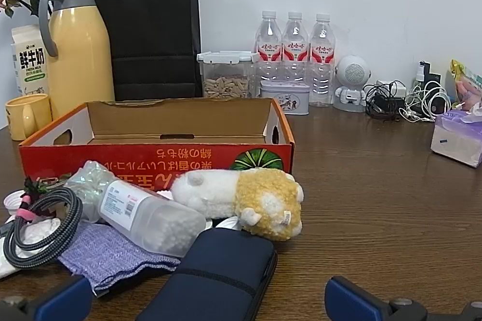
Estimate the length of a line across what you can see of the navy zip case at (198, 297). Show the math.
Actual size ≈ 6.7 cm
Endpoints: (164, 284), (254, 319)
Size in the image = sqrt((254 - 164)^2 + (319 - 284)^2) = 97 px
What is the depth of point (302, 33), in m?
0.758
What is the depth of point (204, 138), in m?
0.596
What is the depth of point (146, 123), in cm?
59.6
